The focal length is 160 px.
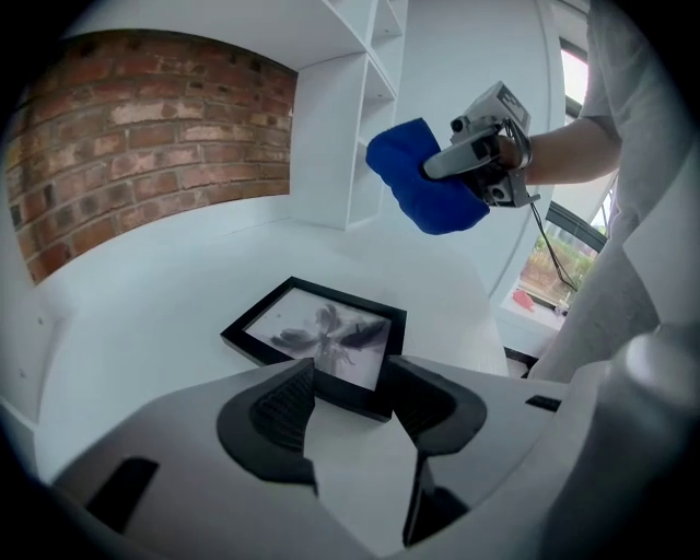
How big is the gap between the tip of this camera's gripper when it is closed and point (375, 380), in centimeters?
2.6

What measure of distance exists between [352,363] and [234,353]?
0.347 ft

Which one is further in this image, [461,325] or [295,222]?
[295,222]

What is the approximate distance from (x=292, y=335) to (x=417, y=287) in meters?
0.19

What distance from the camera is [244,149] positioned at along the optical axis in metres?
0.36

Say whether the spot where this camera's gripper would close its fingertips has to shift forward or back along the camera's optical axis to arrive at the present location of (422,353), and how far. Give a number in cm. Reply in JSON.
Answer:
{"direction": "forward", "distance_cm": 3.7}

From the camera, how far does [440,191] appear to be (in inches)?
5.56

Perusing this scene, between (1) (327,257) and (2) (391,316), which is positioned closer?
(2) (391,316)

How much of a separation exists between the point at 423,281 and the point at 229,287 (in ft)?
0.98

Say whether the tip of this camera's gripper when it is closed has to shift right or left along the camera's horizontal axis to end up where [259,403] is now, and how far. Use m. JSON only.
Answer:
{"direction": "left", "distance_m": 0.049}

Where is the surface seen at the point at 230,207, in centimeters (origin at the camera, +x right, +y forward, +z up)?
(-31.0, 34.3, 18.3)

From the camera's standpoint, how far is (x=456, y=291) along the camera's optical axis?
9.84 inches

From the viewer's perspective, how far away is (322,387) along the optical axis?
10.2 cm

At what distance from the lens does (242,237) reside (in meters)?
0.35

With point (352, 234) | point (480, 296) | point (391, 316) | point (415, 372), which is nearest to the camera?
point (415, 372)

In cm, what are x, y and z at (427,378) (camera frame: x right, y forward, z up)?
(3.8, 7.3, -5.1)

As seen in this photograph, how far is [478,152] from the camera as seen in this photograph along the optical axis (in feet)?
0.39

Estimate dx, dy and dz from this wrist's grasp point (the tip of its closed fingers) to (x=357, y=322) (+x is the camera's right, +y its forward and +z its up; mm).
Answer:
(-4, 55, 10)

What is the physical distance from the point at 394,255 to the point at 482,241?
558mm

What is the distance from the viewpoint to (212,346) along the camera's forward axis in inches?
4.84

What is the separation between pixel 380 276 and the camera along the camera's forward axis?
0.865ft

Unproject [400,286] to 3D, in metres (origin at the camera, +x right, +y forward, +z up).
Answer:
(0.073, 0.247, -0.010)

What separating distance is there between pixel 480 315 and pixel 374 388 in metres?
0.20

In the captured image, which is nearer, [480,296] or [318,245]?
[480,296]

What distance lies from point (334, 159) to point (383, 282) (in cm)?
36.7

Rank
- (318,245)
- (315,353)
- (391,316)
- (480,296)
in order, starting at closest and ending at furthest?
(315,353) → (391,316) → (480,296) → (318,245)

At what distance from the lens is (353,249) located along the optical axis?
0.34m
